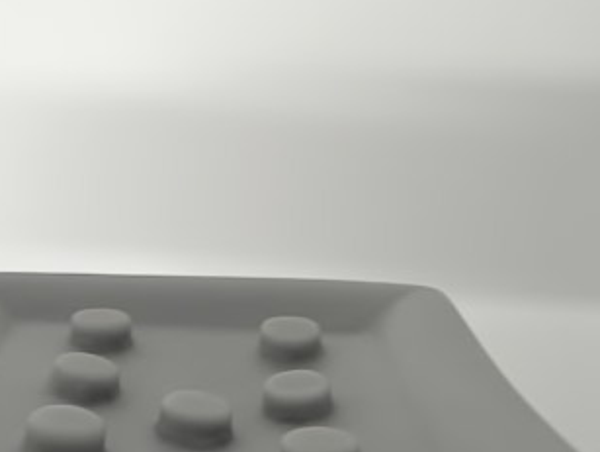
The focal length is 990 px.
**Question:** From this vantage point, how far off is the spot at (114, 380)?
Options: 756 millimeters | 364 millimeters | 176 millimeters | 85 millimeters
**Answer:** 85 millimeters

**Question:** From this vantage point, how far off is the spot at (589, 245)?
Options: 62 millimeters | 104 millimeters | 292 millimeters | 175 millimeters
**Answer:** 292 millimeters

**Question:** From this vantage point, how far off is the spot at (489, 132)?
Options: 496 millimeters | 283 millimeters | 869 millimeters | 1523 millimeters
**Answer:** 283 millimeters

